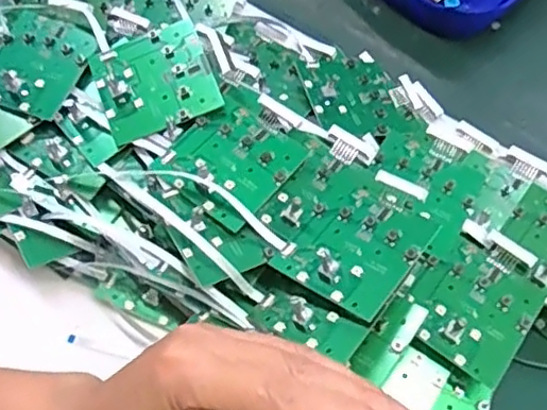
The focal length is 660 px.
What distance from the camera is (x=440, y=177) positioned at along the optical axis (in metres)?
0.462

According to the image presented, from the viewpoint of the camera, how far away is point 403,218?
0.411 meters

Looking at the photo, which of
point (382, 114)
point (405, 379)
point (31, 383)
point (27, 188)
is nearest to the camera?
point (31, 383)

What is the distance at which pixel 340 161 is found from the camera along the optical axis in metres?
0.454

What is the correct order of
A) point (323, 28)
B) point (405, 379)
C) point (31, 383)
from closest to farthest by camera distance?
1. point (31, 383)
2. point (405, 379)
3. point (323, 28)

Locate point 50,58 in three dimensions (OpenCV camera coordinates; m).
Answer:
(-0.163, -0.107, 0.478)

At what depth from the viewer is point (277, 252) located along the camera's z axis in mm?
410

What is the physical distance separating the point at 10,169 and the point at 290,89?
0.217 metres

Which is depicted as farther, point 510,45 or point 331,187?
point 510,45

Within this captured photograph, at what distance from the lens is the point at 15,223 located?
44.2 centimetres

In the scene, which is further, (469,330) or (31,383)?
(469,330)

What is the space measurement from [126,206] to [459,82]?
323mm

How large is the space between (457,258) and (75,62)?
0.301 m

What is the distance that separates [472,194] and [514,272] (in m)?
0.061

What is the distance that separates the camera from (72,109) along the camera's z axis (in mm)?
450

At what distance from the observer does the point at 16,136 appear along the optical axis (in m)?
0.458

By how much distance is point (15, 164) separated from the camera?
0.460 meters

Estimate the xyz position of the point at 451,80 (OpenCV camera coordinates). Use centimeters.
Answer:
(16.1, -11.2, 59.1)

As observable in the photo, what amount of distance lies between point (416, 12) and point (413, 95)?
0.127 m

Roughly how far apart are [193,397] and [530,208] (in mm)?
312

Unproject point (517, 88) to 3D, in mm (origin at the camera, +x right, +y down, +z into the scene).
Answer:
(217, -103, 583)

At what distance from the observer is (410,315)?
1.314ft

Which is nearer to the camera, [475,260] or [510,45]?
[475,260]
